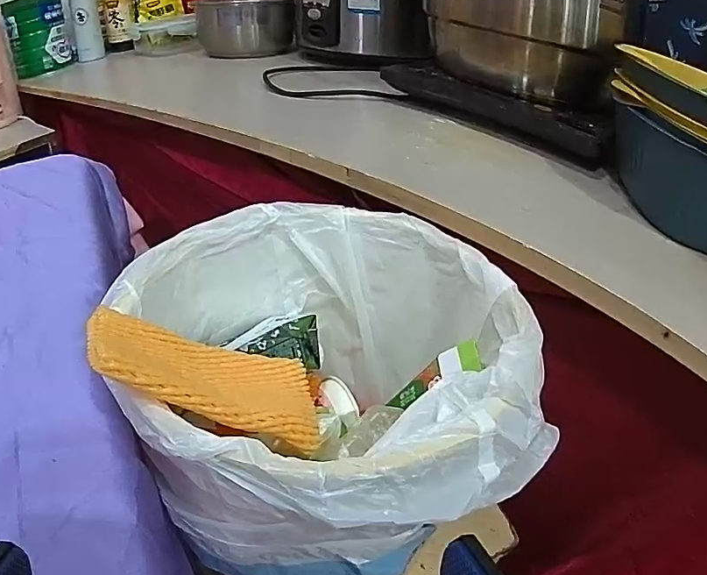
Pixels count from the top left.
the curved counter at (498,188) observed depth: 17.7 inches.
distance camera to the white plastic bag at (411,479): 8.7 inches.
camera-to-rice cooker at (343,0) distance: 29.3 inches.
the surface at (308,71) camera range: 30.9 inches.
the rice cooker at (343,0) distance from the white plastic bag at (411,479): 29.0 inches.
